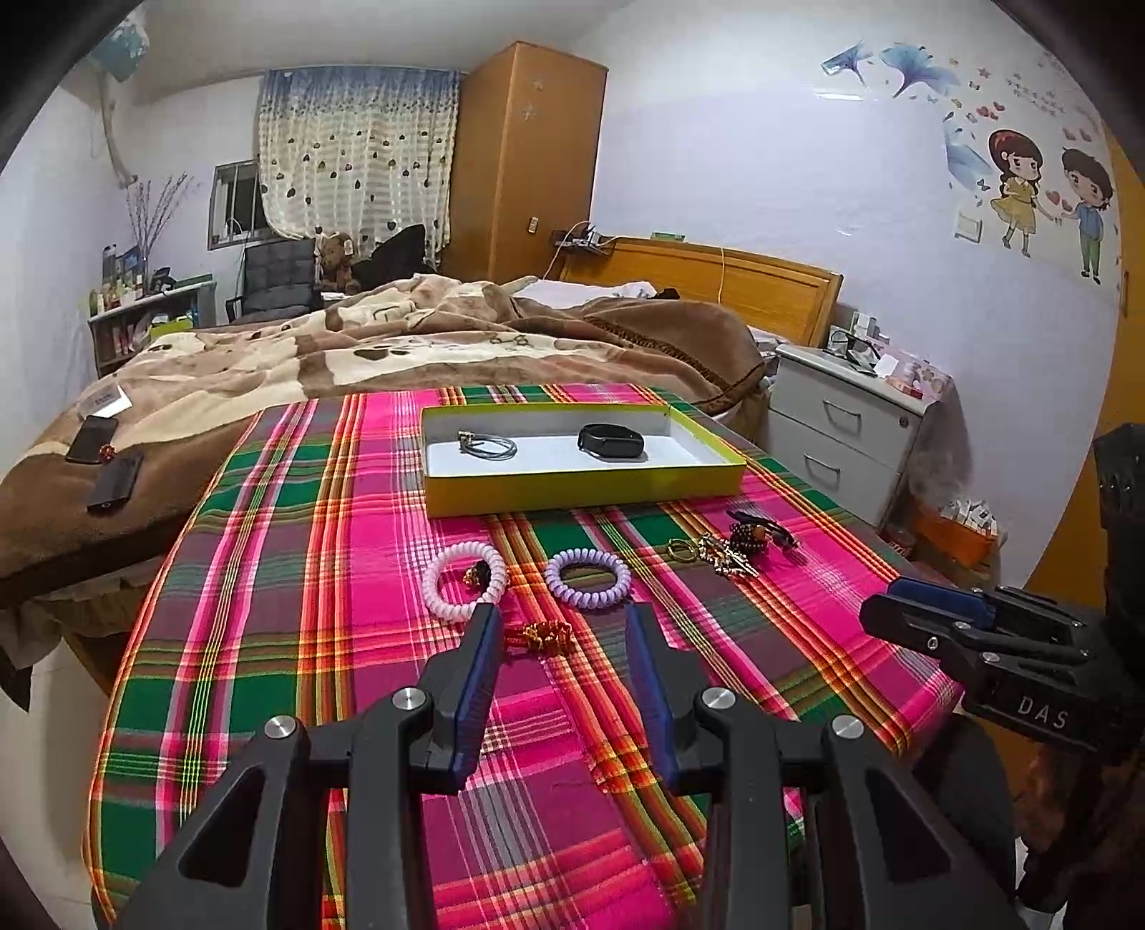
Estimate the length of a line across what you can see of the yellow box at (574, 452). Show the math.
Real size ≈ 29.5 cm
Opposite edges: (422, 463), (725, 442)
Apparent size = sqrt((725 - 422)^2 + (463 - 442)^2) = 304 px
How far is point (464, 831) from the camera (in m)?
0.132
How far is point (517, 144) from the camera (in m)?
1.647
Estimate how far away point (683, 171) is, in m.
1.492
